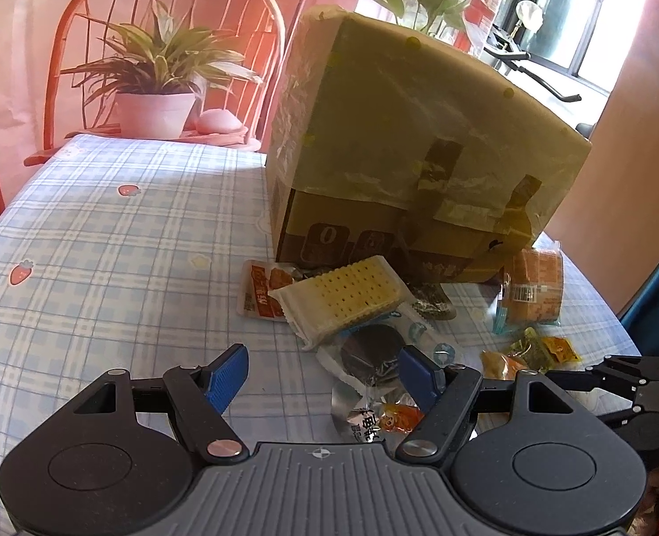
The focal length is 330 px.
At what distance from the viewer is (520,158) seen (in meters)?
0.25

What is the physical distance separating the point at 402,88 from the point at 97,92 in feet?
1.59

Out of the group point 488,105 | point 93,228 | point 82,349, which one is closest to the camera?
point 82,349

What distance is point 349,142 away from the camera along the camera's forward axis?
0.730 ft

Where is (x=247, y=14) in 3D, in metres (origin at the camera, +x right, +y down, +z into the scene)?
(-0.130, -0.414, 0.412)

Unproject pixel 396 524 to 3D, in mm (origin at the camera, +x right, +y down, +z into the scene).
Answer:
(11, 41, 40)

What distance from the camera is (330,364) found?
223 mm

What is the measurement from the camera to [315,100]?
0.656ft

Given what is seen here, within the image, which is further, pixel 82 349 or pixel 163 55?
pixel 163 55

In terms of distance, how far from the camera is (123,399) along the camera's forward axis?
7.0cm

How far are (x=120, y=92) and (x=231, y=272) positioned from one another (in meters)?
0.40

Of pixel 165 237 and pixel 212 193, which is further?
pixel 212 193

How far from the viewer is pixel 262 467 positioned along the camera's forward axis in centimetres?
5.4

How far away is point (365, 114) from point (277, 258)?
0.14 m

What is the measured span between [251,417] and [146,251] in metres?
0.17

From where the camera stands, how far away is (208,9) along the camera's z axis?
0.38 meters

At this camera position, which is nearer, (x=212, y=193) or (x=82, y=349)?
(x=82, y=349)

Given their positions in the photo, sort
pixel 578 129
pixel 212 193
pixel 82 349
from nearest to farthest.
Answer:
pixel 82 349, pixel 212 193, pixel 578 129

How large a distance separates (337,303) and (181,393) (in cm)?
17.2

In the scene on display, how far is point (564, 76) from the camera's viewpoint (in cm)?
106.6

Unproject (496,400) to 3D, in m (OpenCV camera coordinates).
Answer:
(0.052, 0.041, 0.088)

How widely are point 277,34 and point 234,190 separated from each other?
32.4 cm

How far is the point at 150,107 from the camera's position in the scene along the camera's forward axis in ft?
1.46
